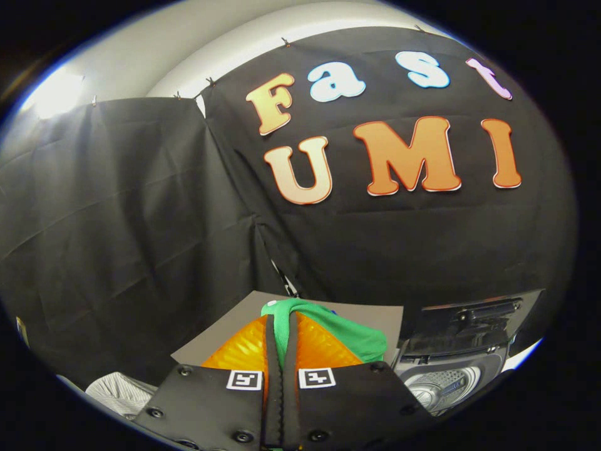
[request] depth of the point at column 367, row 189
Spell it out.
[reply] Seventy-eight centimetres.
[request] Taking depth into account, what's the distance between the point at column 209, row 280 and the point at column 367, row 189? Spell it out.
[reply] Eighty-one centimetres.
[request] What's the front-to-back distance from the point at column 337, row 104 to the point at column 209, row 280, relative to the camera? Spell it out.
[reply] Twelve centimetres.
